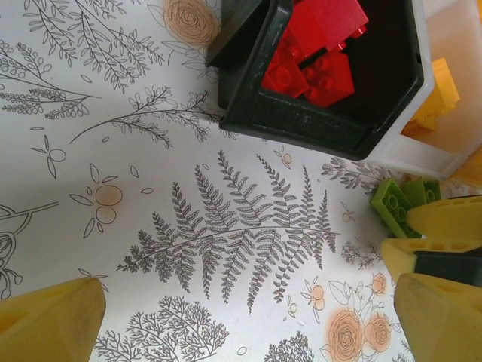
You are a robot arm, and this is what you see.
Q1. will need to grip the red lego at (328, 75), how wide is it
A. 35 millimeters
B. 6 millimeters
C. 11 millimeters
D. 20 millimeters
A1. A. 35 millimeters

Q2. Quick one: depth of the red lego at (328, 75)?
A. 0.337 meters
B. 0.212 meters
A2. B. 0.212 meters

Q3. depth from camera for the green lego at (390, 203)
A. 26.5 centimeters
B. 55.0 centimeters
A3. A. 26.5 centimeters

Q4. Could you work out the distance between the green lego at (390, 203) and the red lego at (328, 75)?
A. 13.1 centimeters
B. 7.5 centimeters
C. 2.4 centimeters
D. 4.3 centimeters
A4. A. 13.1 centimeters

